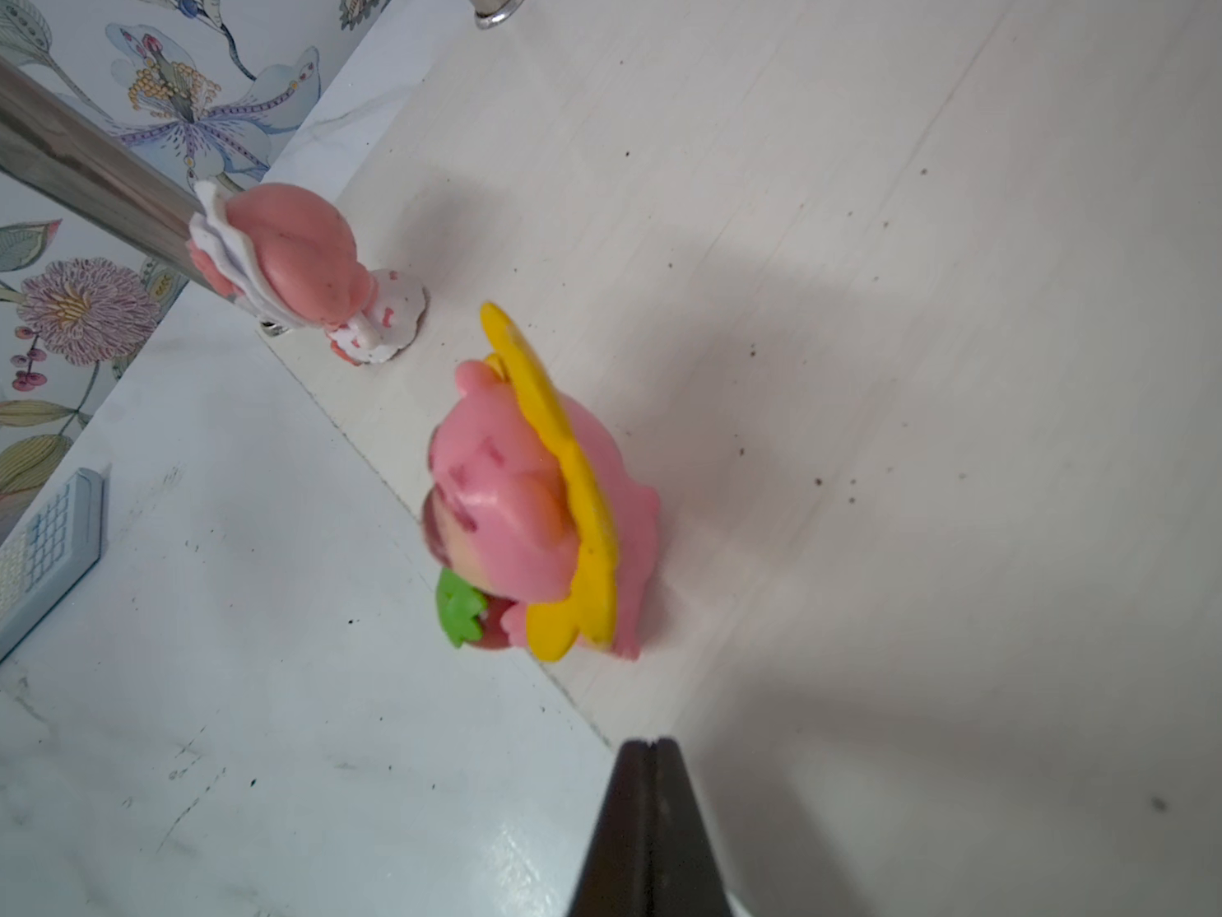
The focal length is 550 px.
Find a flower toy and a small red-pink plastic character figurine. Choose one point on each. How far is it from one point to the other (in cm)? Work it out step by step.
Flower toy: pixel (541, 519), depth ≈ 7.8 cm
Small red-pink plastic character figurine: pixel (271, 245), depth ≈ 14.7 cm
Difference across the image ≈ 10.5 cm
Depth difference = 14.7 − 7.8 = 6.9 cm
Distance = √(difference across the image² + depth difference²) = √(10.5² + 6.9²) = 12.6 cm
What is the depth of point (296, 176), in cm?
44.3
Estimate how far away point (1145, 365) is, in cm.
9.3
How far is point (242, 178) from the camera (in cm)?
51.0
